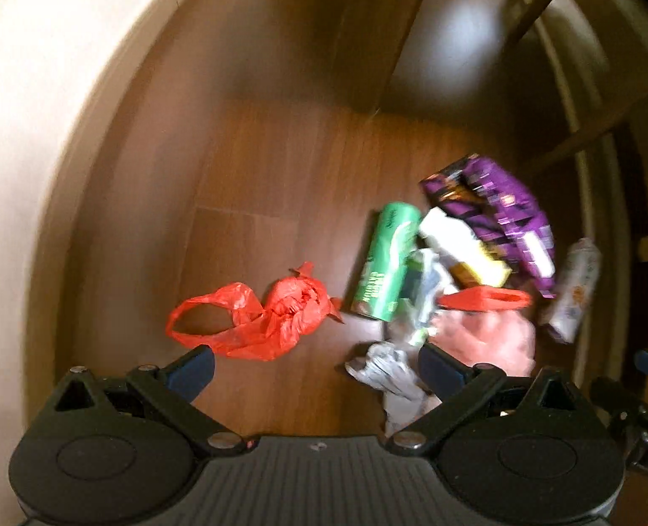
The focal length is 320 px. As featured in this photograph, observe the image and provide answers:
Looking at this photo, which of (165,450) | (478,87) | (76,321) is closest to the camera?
(165,450)

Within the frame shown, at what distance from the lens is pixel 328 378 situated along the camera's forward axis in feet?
1.30

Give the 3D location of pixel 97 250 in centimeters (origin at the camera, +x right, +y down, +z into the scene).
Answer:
(-34.1, -2.1, 38.7)

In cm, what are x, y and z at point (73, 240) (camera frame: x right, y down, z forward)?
(-39.6, -3.9, 38.1)

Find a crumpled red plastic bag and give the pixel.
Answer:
(262, 316)

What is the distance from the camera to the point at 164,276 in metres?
0.39

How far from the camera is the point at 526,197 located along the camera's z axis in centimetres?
34.3

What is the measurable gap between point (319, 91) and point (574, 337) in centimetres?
56.3

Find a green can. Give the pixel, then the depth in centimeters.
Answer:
(386, 261), 35.6 centimeters

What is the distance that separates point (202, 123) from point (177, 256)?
7.95 inches

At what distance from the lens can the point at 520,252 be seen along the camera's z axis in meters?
0.33

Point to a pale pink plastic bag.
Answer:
[497, 337]

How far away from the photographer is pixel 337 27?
44.7cm

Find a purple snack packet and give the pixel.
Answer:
(502, 215)

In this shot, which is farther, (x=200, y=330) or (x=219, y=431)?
(x=200, y=330)

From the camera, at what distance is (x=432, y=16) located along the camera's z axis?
471 mm

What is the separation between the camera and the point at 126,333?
1.247 ft

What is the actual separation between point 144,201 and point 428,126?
1.455ft

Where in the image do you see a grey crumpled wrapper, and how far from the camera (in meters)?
(388, 370), 0.338 meters

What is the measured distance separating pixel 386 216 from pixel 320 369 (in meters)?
0.21

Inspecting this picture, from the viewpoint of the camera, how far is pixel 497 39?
47.9 centimetres

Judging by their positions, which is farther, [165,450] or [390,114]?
[390,114]

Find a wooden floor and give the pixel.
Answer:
[257,181]
